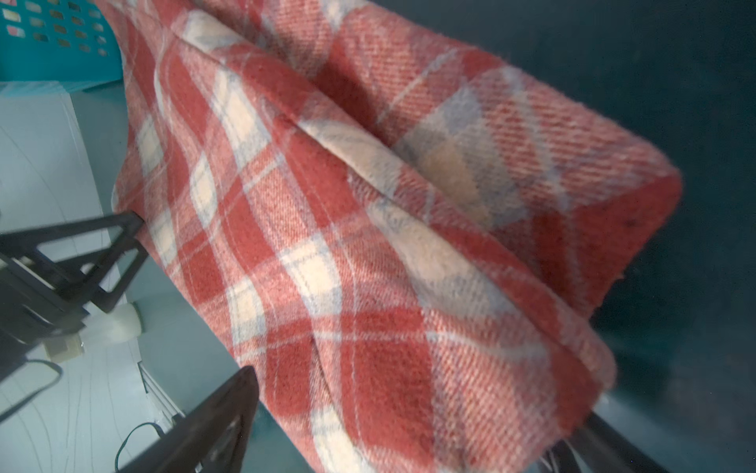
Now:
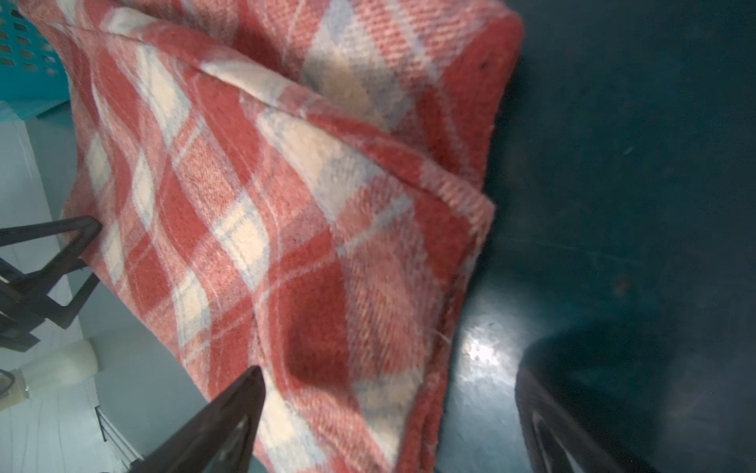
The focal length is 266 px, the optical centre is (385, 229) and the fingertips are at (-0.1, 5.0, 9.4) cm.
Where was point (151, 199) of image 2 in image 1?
[212, 203]
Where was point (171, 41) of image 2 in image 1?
[260, 79]
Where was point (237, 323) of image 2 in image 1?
[294, 339]
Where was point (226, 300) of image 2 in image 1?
[283, 314]
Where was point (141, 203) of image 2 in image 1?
[200, 201]
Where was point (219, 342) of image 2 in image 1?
[275, 353]
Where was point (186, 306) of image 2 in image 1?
[241, 307]
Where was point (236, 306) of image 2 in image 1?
[293, 323]
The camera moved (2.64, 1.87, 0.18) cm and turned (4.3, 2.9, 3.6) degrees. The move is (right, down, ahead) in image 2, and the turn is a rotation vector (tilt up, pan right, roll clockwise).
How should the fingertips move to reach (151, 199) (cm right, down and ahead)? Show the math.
Match in image 1: (212, 203)
Lens distortion: small
Without the rotation = (212, 203) rotated by (-4.3, -2.9, -3.6) degrees = (192, 234)
Parallax in x = 192 − 151 = 41 px
Pixels from centre = 192 − 385 = -193 px
Depth = (focal length × move right − pixels from centre × move ahead) / parallax = (266 × 2.64 − (-193) × 0.18) / 41 = (702.24 − (-34.74)) / 41 = 736.98 / 41 = 18.0 cm
Right of the camera ≈ -16.0 cm
Down from the camera ≈ -1.9 cm
Offset = (right, down, depth) − fingertips = (-16.0, -1.9, 18.0) − (-0.1, 5.0, 9.4) = (-15.9, -6.9, 8.6) cm
Would the fingertips close on that exact spot? no
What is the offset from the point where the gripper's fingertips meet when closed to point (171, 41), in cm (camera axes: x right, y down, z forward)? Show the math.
Match in image 1: (260, 79)
Lens distortion: small
Without the rotation = (260, 79) rotated by (-4.3, -2.9, -3.6) degrees = (240, 109)
Parallax in x = 240 − 171 = 69 px
Pixels from centre = 240 − 385 = -145 px
Depth = (focal length × move right − pixels from centre × move ahead) / parallax = (266 × 2.64 − (-145) × 0.18) / 69 = (702.24 − (-26.1)) / 69 = 728.34 / 69 = 10.6 cm
Right of the camera ≈ -8.6 cm
Down from the camera ≈ -7.0 cm
Offset = (right, down, depth) − fingertips = (-8.6, -7.0, 10.6) − (-0.1, 5.0, 9.4) = (-8.5, -12.0, 1.2) cm
Would the fingertips close on that exact spot? no
